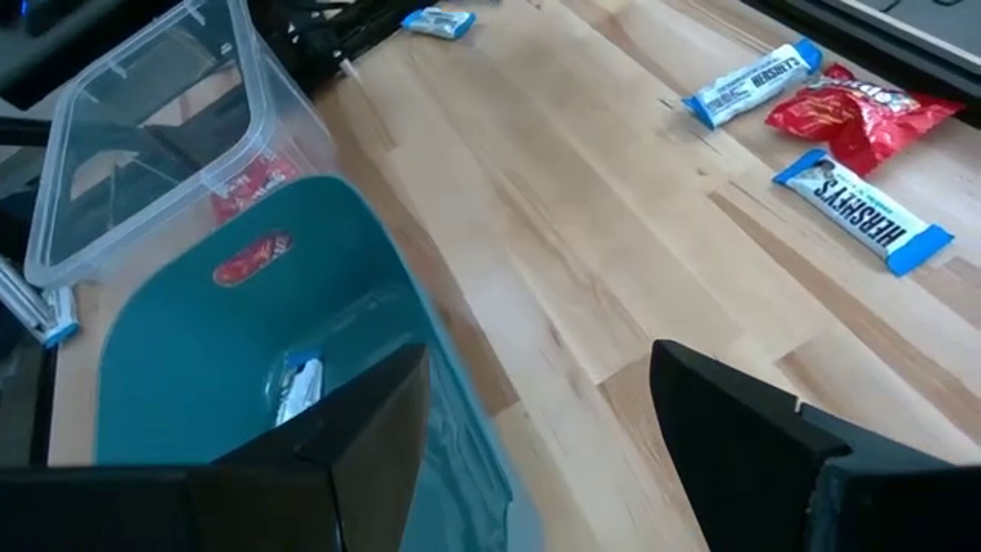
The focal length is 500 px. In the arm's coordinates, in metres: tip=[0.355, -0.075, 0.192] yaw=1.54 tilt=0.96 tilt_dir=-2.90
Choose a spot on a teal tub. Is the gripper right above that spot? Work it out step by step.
Teal tub: pixel (212, 324)
Spot straight below the gripper: (654, 491)
Offset right in the image ≈ -0.274 m
Offset up in the image ≈ 0.111 m
Image right, in the arm's axes = (cos(yaw), sin(yaw)) = (cos(1.54), sin(1.54)) = (0.031, 1.000)
Image up, in the arm's axes = (-sin(yaw), cos(yaw)) = (-1.000, 0.031)
Move = offset right × image right + offset up × image up = -0.274 × (0.031, 1.000) + 0.111 × (-1.000, 0.031) = (-0.119, -0.271) m
Goal = tip + move = (0.355, -0.075) + (-0.119, -0.271) = (0.236, -0.346) m
Distance to move = √((-0.119)² + (-0.271)²) = 0.296 m
Lined up (within 0.02 m)? 0.296 ≥ 0.02, so no
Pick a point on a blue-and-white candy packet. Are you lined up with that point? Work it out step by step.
Blue-and-white candy packet: pixel (905, 239)
Spot straight below the gripper: (654, 491)
Offset right in the image ≈ 0.155 m
Offset up in the image ≈ 0.120 m
Image right, in the arm's axes = (cos(yaw), sin(yaw)) = (cos(1.54), sin(1.54)) = (0.031, 1.000)
Image up, in the arm's axes = (-sin(yaw), cos(yaw)) = (-1.000, 0.031)
Move = offset right × image right + offset up × image up = 0.155 × (0.031, 1.000) + 0.120 × (-1.000, 0.031) = (-0.115, 0.159) m
Goal = tip + move = (0.355, -0.075) + (-0.115, 0.159) = (0.240, 0.084) m
Distance to move = √((-0.115)² + 0.159²) = 0.196 m
Lined up (within 0.02 m)? 0.196 ≥ 0.02, so no
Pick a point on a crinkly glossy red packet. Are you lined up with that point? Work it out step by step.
Crinkly glossy red packet: pixel (843, 112)
Spot straight below the gripper: (654, 491)
Offset right in the image ≈ 0.152 m
Offset up in the image ≈ 0.210 m
Image right, in the arm's axes = (cos(yaw), sin(yaw)) = (cos(1.54), sin(1.54)) = (0.031, 1.000)
Image up, in the arm's axes = (-sin(yaw), cos(yaw)) = (-1.000, 0.031)
Move = offset right × image right + offset up × image up = 0.152 × (0.031, 1.000) + 0.210 × (-1.000, 0.031) = (-0.205, 0.159) m
Goal = tip + move = (0.355, -0.075) + (-0.205, 0.159) = (0.150, 0.084) m
Distance to move = √((-0.205)² + 0.159²) = 0.259 m
Lined up (within 0.02 m)? 0.259 ≥ 0.02, so no
